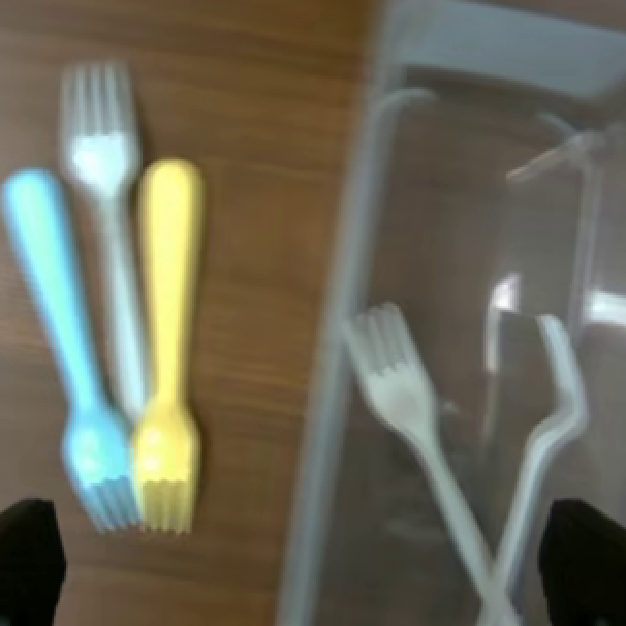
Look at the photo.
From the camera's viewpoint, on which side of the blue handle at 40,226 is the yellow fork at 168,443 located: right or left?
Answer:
right
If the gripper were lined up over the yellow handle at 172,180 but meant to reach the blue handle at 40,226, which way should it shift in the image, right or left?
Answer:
left
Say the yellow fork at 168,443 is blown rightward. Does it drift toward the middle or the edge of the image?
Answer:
the middle
